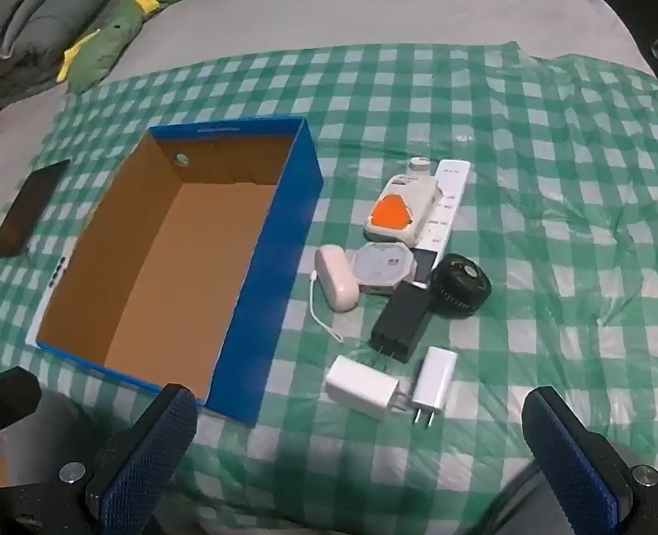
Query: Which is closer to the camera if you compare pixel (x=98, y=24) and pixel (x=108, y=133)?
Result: pixel (x=108, y=133)
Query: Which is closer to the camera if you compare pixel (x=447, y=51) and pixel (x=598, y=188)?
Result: pixel (x=598, y=188)
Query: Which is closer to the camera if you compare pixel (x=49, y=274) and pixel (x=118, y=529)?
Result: pixel (x=118, y=529)
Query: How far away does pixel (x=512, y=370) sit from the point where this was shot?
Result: 33.5 cm
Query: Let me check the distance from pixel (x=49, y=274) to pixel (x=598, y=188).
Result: 81.4 cm
